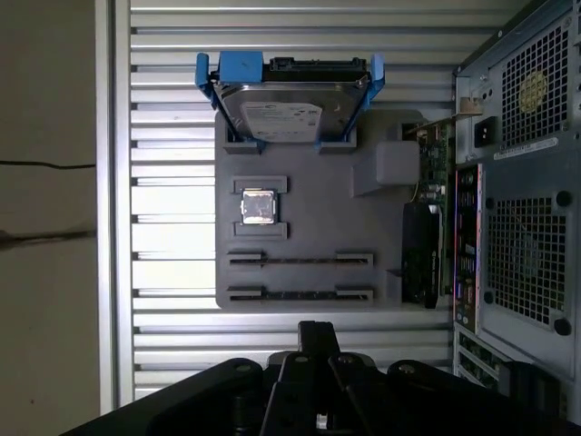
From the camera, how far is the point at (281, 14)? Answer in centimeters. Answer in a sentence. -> The estimated depth of the point at (281, 14) from the camera is 37cm.
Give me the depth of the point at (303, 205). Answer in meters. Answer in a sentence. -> In camera coordinates, the point at (303, 205) has a depth of 0.37m.
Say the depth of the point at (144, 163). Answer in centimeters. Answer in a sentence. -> Measured from the camera, the point at (144, 163) is 38cm away.
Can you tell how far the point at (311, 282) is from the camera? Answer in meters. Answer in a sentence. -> Along the camera's viewing axis, the point at (311, 282) is 0.37m out.
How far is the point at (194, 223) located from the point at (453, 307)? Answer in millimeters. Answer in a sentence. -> Measured in 3D, the distance from the point at (194, 223) to the point at (453, 307) is 283mm.
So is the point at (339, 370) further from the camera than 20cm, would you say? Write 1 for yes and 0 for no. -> 0
